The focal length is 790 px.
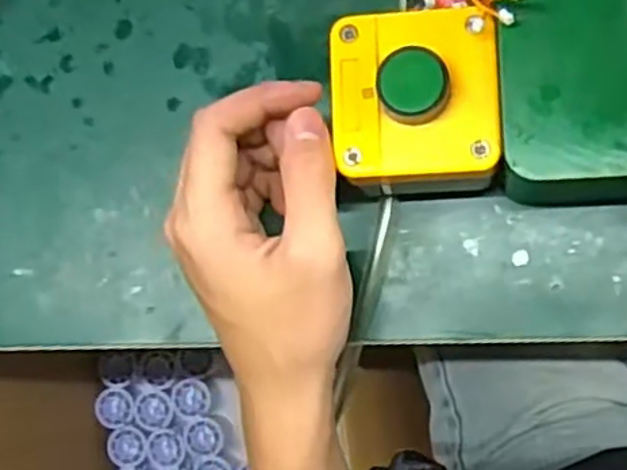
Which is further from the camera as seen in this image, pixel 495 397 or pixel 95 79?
pixel 495 397

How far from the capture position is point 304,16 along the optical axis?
1.287 ft

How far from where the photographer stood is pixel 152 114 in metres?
0.406

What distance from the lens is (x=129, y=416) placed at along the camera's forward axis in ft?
3.745

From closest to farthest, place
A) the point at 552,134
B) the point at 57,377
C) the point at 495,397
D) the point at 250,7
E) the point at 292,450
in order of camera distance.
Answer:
1. the point at 552,134
2. the point at 292,450
3. the point at 250,7
4. the point at 495,397
5. the point at 57,377

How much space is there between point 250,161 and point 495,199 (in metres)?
0.115

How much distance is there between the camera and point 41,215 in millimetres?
416

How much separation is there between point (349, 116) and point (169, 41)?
133 mm

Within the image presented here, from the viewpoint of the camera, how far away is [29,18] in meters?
0.426

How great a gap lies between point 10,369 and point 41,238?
632 millimetres

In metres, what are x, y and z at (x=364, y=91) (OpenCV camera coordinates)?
(0.021, -0.058, 0.320)

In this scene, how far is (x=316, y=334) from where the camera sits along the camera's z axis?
0.317m

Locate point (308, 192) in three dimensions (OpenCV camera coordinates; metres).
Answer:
(-0.001, -0.017, 0.311)

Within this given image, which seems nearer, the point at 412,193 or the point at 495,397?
the point at 412,193

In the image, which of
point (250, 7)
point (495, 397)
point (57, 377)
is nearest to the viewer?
point (250, 7)

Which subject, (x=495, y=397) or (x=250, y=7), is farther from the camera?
(x=495, y=397)

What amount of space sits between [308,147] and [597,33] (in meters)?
0.121

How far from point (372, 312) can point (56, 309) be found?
0.538ft

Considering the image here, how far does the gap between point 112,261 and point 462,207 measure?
0.175m

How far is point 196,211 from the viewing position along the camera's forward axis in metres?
0.316

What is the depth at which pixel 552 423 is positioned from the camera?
1.746 ft

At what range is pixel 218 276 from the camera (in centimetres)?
31.8

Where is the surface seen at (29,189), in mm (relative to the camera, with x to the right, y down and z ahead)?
(-145, -23, 417)
